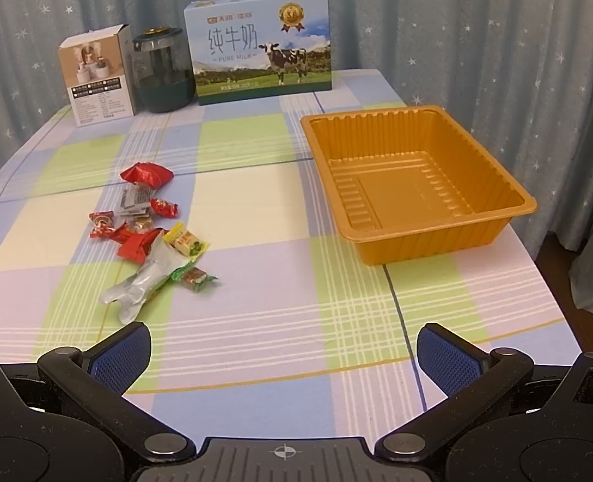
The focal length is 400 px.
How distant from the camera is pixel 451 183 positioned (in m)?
0.52

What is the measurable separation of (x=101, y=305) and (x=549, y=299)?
46.8cm

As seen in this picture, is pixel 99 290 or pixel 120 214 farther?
pixel 120 214

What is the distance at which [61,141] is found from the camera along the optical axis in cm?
71.4

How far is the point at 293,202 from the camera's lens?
515 millimetres

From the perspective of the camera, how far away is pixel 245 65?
74.1 cm

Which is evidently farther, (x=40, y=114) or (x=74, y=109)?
(x=40, y=114)

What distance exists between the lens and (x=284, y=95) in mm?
784

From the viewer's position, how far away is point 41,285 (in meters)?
0.42

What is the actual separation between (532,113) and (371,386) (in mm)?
1125

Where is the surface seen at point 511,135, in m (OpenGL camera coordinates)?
(0.698, 0.333, -1.161)

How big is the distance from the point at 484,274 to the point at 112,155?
0.60 m

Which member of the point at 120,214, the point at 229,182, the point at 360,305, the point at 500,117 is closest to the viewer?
the point at 360,305

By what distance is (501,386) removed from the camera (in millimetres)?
73

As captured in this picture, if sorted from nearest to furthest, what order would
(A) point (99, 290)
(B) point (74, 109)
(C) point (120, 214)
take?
(A) point (99, 290), (C) point (120, 214), (B) point (74, 109)

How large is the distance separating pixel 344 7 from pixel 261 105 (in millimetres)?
365

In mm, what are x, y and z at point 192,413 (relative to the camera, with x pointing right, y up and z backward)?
(-83, -141, -304)

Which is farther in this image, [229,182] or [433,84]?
[433,84]

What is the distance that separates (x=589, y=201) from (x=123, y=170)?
1503 mm

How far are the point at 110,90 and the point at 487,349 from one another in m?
0.79

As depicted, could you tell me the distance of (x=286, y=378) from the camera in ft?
1.07

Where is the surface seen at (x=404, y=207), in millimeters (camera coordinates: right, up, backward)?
(133, 41, -490)

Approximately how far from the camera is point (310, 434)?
0.29m
